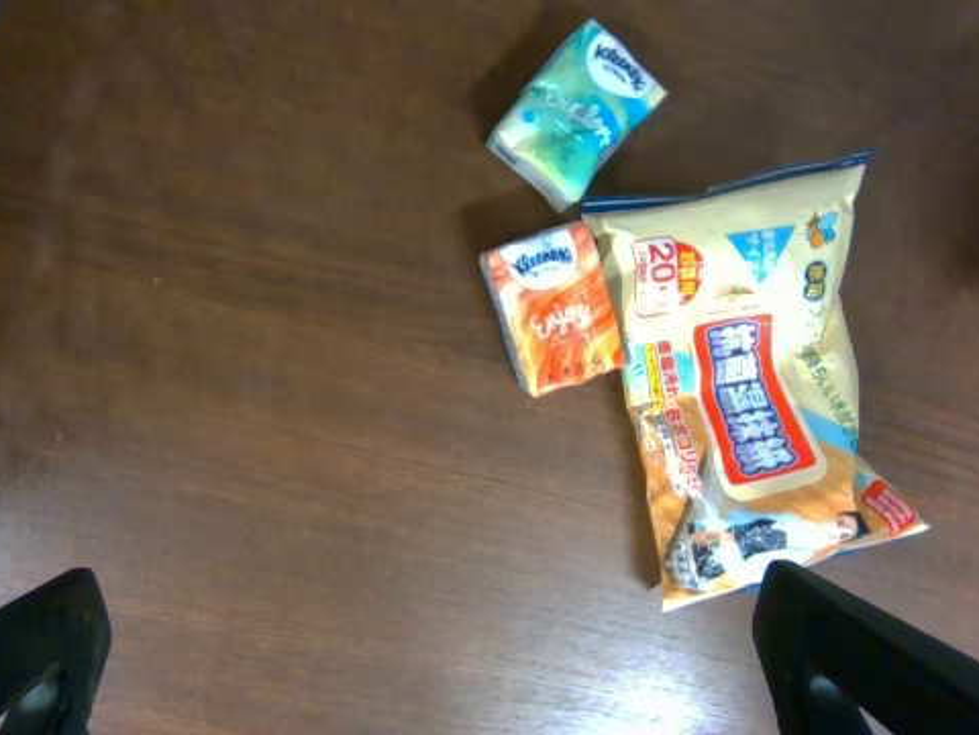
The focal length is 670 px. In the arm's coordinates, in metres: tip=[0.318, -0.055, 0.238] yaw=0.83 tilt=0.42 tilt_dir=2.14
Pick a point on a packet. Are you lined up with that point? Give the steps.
Packet: at (594, 92)
Going straight down, the gripper lands at: (380, 407)
Gap right in the picture ≈ 0.100 m
Gap up in the picture ≈ 0.154 m
Picture right, in the arm's axes = (cos(yaw), sin(yaw)) = (cos(0.83), sin(0.83)) = (0.675, 0.738)
Picture up, in the arm's axes = (-sin(yaw), cos(yaw)) = (-0.738, 0.675)
Move = gap right × picture right + gap up × picture up = 0.100 × (0.675, 0.738) + 0.154 × (-0.738, 0.675) = (-0.046, 0.178) m
Target = tip + move = (0.318, -0.055) + (-0.046, 0.178) = (0.272, 0.123) m
Length of the move = √((-0.046)² + 0.178²) = 0.184 m
Lined up (within 0.02 m)? 0.184 ≥ 0.02, so no
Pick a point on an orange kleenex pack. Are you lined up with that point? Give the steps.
Orange kleenex pack: at (545, 278)
Going straight down, the gripper lands at: (380, 407)
Gap right in the picture ≈ 0.078 m
Gap up in the picture ≈ 0.066 m
Picture right, in the arm's axes = (cos(yaw), sin(yaw)) = (cos(0.83), sin(0.83)) = (0.675, 0.738)
Picture up, in the arm's axes = (-sin(yaw), cos(yaw)) = (-0.738, 0.675)
Move = gap right × picture right + gap up × picture up = 0.078 × (0.675, 0.738) + 0.066 × (-0.738, 0.675) = (0.004, 0.102) m
Target = tip + move = (0.318, -0.055) + (0.004, 0.102) = (0.322, 0.047) m
Length of the move = √(0.004² + 0.102²) = 0.102 m
Lined up (within 0.02 m)? 0.102 ≥ 0.02, so no
